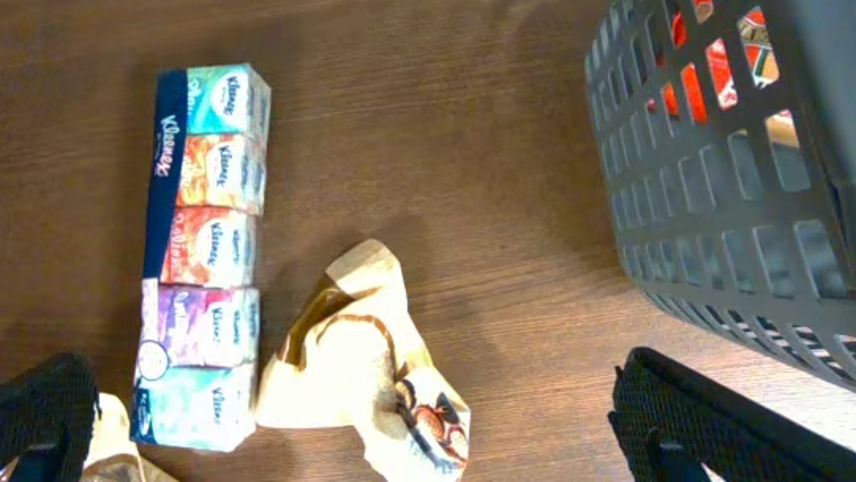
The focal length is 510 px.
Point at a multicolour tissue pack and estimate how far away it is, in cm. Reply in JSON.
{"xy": [195, 384], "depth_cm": 33.9}
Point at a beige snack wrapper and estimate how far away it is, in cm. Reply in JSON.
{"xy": [352, 376], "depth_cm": 35.3}
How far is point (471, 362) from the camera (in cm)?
38.3
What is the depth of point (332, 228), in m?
0.410
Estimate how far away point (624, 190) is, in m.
0.328
